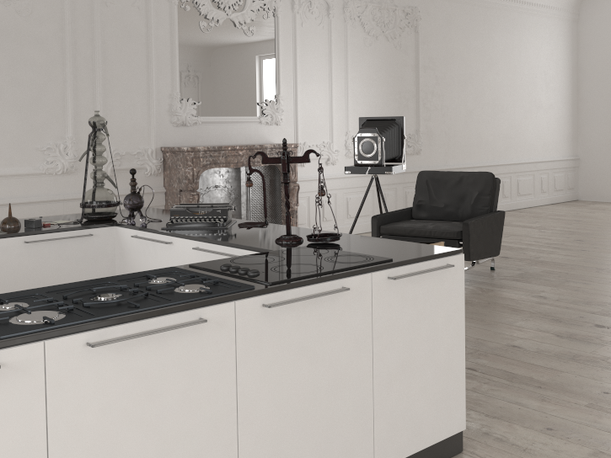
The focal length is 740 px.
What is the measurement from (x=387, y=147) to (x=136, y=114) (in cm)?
260

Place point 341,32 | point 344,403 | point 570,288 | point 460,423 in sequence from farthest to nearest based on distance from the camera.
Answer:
point 341,32 → point 570,288 → point 460,423 → point 344,403

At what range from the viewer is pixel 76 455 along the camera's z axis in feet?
6.91

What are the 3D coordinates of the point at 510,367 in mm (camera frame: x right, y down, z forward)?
(1194, 803, 4420)

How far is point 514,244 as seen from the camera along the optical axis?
8801 millimetres

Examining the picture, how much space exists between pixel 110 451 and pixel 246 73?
6.73 metres

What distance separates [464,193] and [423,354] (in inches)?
171

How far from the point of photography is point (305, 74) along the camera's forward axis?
904cm

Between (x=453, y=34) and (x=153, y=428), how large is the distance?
969cm

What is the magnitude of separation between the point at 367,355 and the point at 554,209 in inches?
404

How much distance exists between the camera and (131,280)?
2669 millimetres

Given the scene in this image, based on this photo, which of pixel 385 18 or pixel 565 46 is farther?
pixel 565 46

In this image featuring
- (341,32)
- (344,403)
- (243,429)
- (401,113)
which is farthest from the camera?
(401,113)

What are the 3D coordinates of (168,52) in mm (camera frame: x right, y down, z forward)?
(-1452, -1861, 7751)

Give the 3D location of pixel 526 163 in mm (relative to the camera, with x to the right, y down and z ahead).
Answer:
(3713, -1096, 12419)

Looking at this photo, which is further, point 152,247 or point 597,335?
point 597,335

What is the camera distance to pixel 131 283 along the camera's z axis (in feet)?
8.58

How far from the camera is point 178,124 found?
7.89m

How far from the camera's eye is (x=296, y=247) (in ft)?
11.0

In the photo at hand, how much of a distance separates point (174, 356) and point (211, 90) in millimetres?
6220

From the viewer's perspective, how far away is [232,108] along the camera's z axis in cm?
837

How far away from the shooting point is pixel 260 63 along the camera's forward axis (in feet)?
28.1

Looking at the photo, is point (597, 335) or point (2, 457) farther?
point (597, 335)
